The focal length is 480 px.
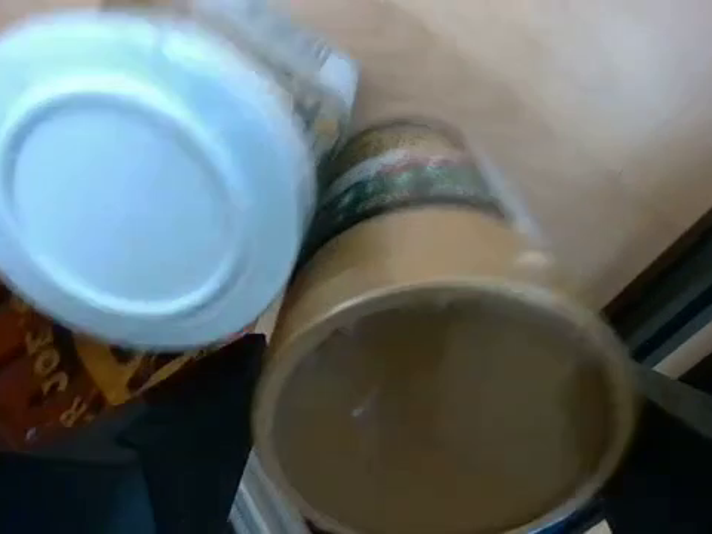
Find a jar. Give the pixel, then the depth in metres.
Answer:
(132, 178), 0.060 metres

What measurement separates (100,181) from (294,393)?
39 mm

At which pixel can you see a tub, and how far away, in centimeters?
(444, 393), 7.6 centimeters

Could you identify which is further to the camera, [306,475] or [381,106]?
[381,106]

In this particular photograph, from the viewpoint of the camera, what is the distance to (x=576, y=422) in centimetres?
7.4

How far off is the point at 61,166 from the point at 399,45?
113 mm

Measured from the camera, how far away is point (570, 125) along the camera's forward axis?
15.4 centimetres

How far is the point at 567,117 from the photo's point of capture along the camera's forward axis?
0.15 meters

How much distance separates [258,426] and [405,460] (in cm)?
2.6

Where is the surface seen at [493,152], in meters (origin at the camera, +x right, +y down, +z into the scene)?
(0.046, -0.038, 0.160)

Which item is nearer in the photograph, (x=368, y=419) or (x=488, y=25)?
(x=368, y=419)

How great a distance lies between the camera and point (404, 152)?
105 millimetres

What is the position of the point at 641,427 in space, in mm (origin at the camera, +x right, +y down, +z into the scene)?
(45, 26, 75)

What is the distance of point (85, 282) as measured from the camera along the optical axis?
0.07 meters

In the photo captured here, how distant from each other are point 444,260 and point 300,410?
0.03 m

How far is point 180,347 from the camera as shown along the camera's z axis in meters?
0.07

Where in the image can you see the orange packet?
(21,371)

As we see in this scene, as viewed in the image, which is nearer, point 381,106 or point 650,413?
point 650,413

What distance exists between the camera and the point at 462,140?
15.8cm

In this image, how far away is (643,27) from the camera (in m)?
0.14
